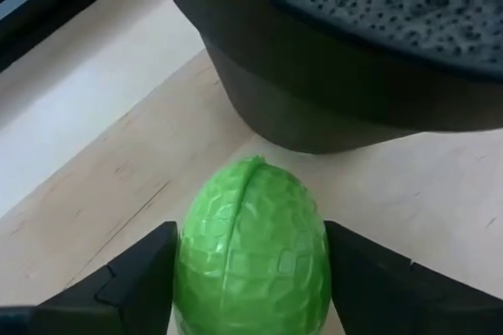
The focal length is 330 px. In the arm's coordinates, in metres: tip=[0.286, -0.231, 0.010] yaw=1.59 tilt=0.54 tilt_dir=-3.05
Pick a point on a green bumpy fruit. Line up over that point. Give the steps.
Green bumpy fruit: pixel (252, 264)
Where the gripper would land: (257, 235)
Error right in the picture ≈ -0.002 m
Error up in the picture ≈ -0.007 m
Picture right, in the arm's axes = (cos(yaw), sin(yaw)) = (cos(1.59), sin(1.59)) = (-0.019, 1.000)
Picture up, in the arm's axes = (-sin(yaw), cos(yaw)) = (-1.000, -0.019)
Move = error right × picture right + error up × picture up = -0.002 × (-0.019, 1.000) + (-0.007) × (-1.000, -0.019) = (0.007, -0.002) m
Target = tip + move = (0.286, -0.231) + (0.007, -0.002) = (0.293, -0.233) m
Distance to move = √(0.007² + (-0.002)²) = 0.007 m
Already lined up (within 0.02 m)? 0.007 < 0.02, so yes
